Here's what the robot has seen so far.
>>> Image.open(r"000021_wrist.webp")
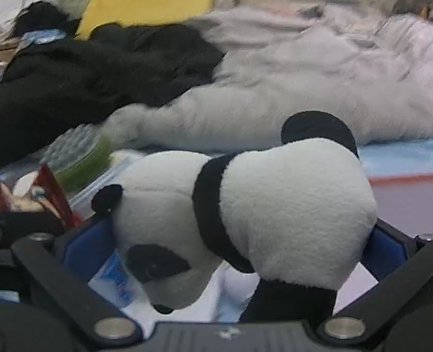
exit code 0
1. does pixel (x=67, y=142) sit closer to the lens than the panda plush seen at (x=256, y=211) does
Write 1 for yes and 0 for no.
0
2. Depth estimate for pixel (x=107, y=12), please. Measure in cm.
Approx. 173.5 cm.
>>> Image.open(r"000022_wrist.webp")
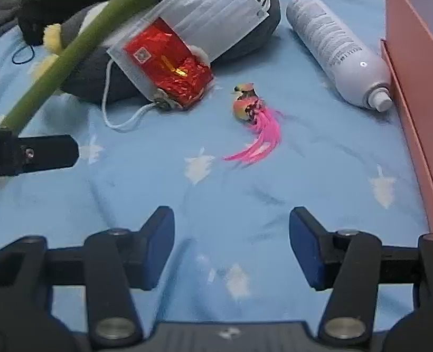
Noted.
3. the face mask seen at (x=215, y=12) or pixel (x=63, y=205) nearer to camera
Pixel (x=63, y=205).
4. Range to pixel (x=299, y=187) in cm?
Approx. 33.3 cm.
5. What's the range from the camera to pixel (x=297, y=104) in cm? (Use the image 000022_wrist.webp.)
Approx. 41.5 cm.
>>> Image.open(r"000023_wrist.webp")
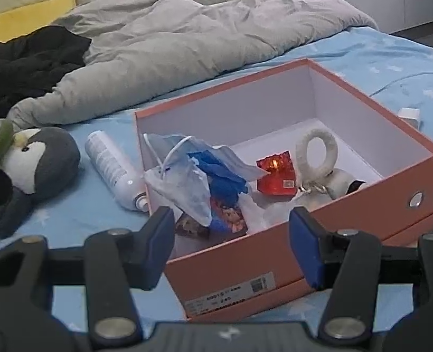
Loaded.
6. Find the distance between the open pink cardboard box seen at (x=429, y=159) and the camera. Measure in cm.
Approx. 35.9 cm.
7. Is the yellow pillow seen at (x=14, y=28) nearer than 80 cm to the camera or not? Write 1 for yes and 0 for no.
0
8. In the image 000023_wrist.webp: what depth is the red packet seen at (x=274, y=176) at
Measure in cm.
Approx. 57.1 cm.
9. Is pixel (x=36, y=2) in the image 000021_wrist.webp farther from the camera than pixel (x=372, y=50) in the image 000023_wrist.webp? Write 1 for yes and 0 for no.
1
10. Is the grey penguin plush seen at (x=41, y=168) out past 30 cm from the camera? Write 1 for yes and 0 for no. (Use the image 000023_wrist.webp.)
1
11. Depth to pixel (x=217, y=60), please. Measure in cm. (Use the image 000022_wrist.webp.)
Approx. 48.4 cm.
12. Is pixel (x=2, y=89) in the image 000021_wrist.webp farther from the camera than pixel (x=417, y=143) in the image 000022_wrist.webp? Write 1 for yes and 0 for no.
1
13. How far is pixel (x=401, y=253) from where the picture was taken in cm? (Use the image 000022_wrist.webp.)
Approx. 8.6 cm.
